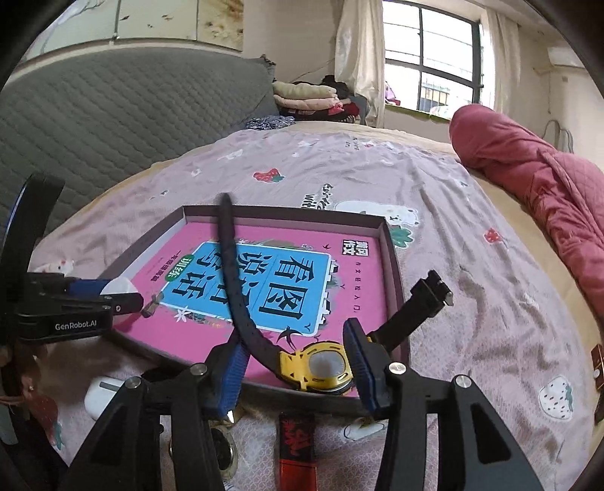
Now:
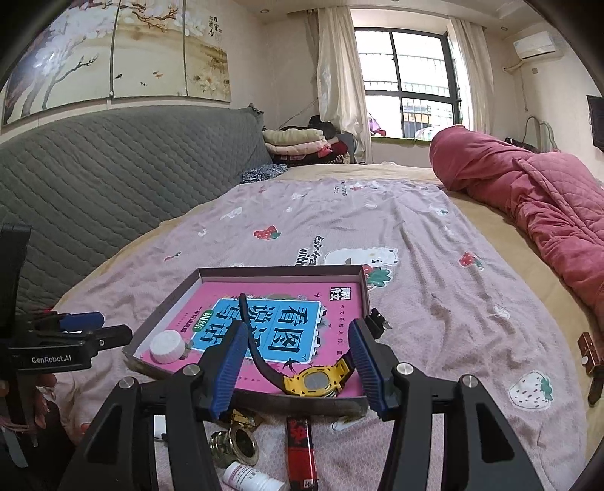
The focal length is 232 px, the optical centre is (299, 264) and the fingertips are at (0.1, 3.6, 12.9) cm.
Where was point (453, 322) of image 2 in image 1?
[487, 302]
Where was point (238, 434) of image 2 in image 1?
[214, 436]
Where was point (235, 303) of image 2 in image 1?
[221, 248]
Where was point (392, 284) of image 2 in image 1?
[414, 247]
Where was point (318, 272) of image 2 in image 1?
[328, 219]
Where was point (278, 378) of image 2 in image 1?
[272, 355]
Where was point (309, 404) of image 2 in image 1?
[316, 402]
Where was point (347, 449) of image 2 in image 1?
[362, 464]
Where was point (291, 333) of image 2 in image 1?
[292, 292]
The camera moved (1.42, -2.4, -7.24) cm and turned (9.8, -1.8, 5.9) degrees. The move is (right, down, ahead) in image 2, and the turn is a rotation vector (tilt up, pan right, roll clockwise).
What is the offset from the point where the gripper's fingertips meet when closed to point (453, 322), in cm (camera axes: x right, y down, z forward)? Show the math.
In image 1: (487, 302)
Lens distortion: too large to triangulate
Depth ≈ 24.6 cm
Right of the camera ≈ 19.8 cm
Down from the camera ≈ 7.5 cm
Offset = (right, down, depth) - fingertips = (19.8, 7.5, 24.6) - (0.1, 3.6, 12.9) = (19.7, 3.9, 11.7) cm
If I closed now, would that point be between the fingertips? no
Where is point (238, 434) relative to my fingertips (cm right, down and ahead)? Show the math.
In image 1: (214, 436)
Lens distortion: large, but it has little effect on this depth
Corrected for the turn = (214, 436) rotated by (-9.8, 1.8, -5.9) degrees = (232, 514)
Parallax in y = 514 - 434 = 80 px
Pixels from centre = 514 - 264 = 250 px
Depth = (focal length · move down - pixels from centre · move ahead) / parallax = (232 · (-2.4) - 250 · (-7.24)) / 80 = (-556.8 - (-1810)) / 80 = 1253.2 / 80 = 15.7 cm
Right of the camera ≈ -5.3 cm
Down from the camera ≈ 14.9 cm
Offset = (right, down, depth) - fingertips = (-5.3, 14.9, 15.7) - (0.1, 3.6, 12.9) = (-5.4, 11.3, 2.8) cm
If I closed now, would that point be between the fingertips? no
